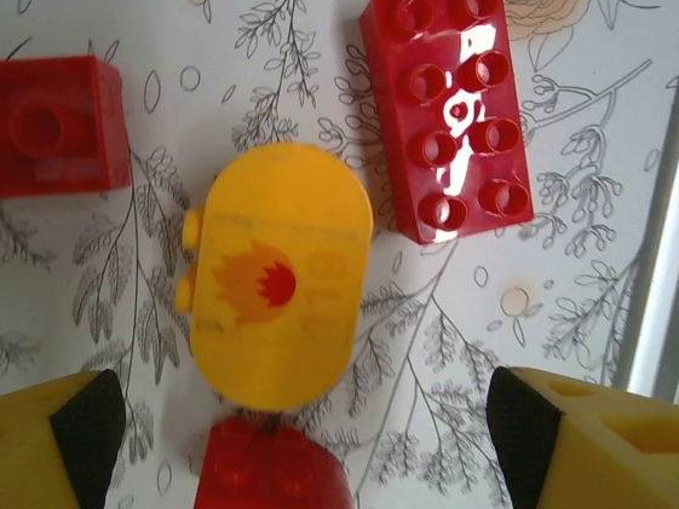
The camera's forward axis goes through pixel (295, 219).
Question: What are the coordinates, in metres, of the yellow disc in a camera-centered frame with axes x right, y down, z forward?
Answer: (-0.004, 0.012, 0.107)

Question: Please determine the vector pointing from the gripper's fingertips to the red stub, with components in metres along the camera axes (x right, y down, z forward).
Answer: (-0.008, 0.033, 0.030)

